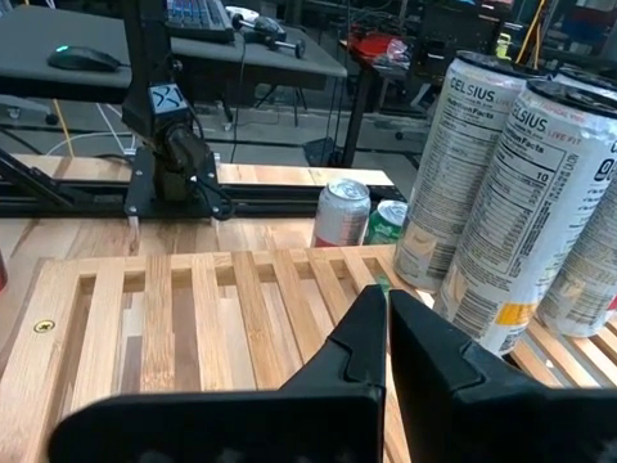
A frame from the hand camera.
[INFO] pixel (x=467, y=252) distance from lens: 23.0 centimetres
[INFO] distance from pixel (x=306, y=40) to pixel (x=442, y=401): 121.7 centimetres
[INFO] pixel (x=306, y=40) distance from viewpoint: 114.7 centimetres
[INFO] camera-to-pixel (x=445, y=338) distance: 7.3 centimetres
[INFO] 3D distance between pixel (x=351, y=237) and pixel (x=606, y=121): 37.0 centimetres
